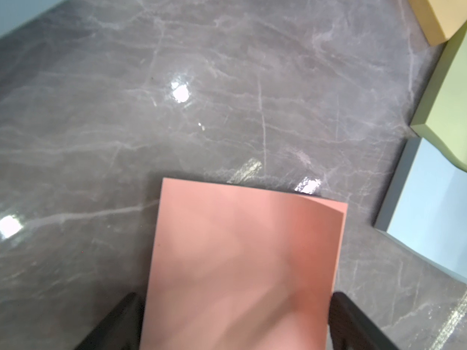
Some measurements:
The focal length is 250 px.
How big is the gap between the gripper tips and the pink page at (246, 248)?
0.8 in
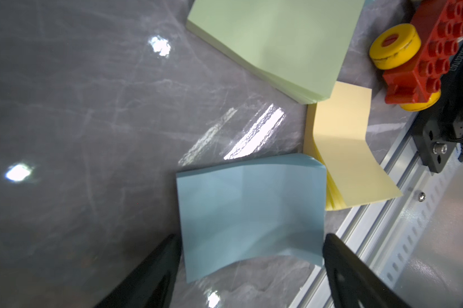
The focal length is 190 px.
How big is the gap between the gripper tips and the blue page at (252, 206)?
0.7 in
